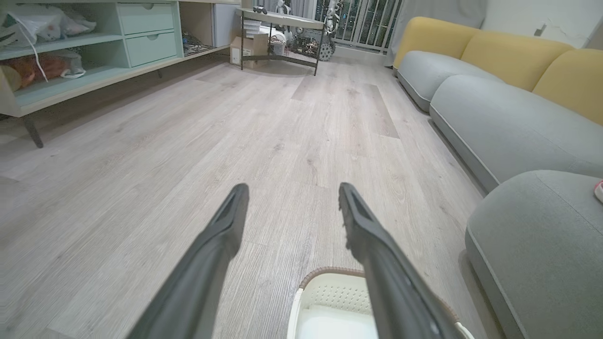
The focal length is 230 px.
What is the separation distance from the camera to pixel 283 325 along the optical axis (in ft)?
1.623

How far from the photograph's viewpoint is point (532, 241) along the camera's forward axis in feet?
1.505

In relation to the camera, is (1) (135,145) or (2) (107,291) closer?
(2) (107,291)

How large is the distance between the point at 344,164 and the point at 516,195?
2.055 ft

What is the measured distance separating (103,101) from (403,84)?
100.66 inches

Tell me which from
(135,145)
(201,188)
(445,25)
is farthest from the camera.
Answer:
(445,25)

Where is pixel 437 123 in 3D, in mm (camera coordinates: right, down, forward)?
(938, -258, 1548)

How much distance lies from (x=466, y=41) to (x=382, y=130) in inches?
78.96

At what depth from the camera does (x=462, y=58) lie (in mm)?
2524

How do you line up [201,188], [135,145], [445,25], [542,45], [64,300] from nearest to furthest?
[64,300] → [201,188] → [135,145] → [542,45] → [445,25]

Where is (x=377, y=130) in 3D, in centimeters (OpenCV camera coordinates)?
(49.2, -19.5, 145.0)

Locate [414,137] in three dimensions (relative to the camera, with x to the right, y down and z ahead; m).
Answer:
(0.728, -0.153, 1.444)

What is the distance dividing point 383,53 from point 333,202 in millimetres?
3632

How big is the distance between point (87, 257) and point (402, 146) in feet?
4.578

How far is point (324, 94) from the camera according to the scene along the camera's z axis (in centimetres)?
191.2

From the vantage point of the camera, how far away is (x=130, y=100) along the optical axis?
1328mm

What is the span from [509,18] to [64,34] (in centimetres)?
368.4

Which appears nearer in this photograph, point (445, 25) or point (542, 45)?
point (542, 45)

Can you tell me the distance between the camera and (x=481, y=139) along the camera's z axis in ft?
3.485

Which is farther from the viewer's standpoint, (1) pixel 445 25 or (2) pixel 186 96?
(1) pixel 445 25

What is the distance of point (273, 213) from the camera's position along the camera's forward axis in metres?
0.763

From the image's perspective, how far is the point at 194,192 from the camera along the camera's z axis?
2.592 feet

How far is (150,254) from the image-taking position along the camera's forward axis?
589 mm
